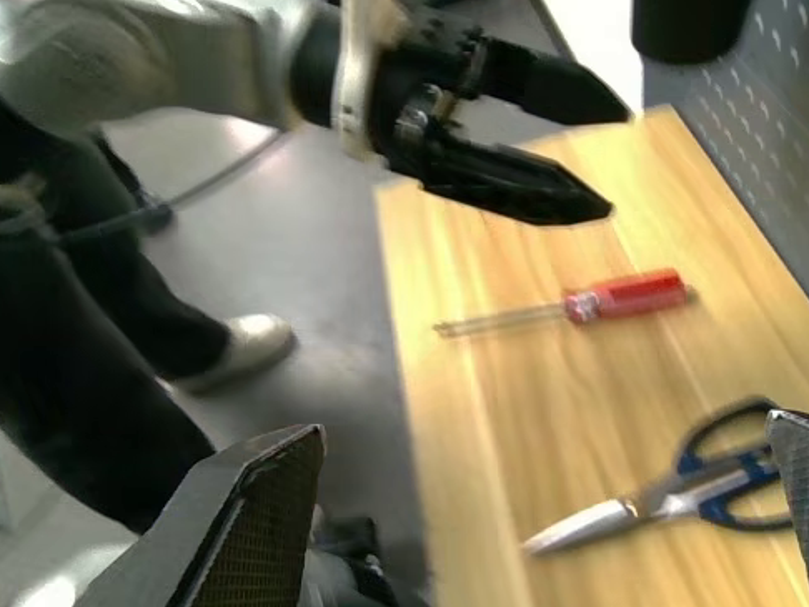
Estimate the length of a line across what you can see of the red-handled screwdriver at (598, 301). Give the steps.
Real size: about 18.5 cm
Endpoints: (437, 331), (685, 286)
Size in the image = sqrt((685 - 437)^2 + (331 - 286)^2) = 252 px
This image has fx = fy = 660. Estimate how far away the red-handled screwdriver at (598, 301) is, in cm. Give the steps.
Depth = focal length * real size / size in the image = 660 * 18.5 / 252 = 48.5 cm
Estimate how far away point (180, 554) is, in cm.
6.4
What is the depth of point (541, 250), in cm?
53.0
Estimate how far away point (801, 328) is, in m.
0.434
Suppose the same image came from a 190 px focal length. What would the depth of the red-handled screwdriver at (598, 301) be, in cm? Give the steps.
Depth = focal length * real size / size in the image = 190 * 18.5 / 252 = 13.9 cm
